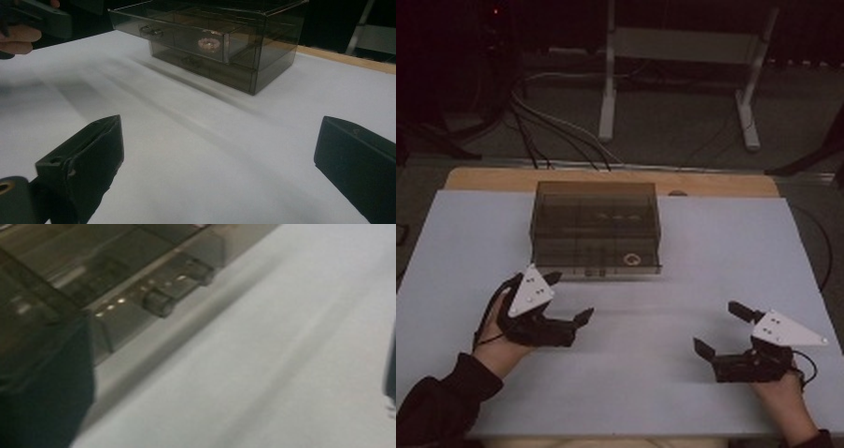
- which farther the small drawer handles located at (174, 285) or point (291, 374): point (291, 374)
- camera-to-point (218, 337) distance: 252 mm
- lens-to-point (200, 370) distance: 234 mm
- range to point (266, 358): 237 mm
